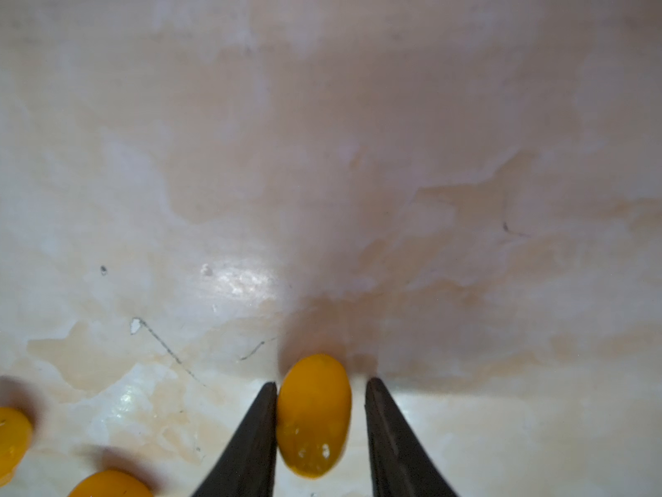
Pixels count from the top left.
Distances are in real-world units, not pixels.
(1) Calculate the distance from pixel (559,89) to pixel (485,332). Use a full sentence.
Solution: Between pixel (559,89) and pixel (485,332), the distance is 65 mm.
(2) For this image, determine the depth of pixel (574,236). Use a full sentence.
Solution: The camera sees pixel (574,236) at a depth of 77 mm.
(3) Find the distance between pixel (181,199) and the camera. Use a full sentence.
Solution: Seen from the camera, pixel (181,199) lies at a depth of 79 mm.
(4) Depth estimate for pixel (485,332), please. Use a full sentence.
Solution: The depth at pixel (485,332) is 90 mm.
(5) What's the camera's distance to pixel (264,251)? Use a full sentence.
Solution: From the lens, pixel (264,251) is about 84 mm away.
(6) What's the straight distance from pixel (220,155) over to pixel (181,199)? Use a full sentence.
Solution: Pixel (220,155) and pixel (181,199) sit about 18 mm from each other.
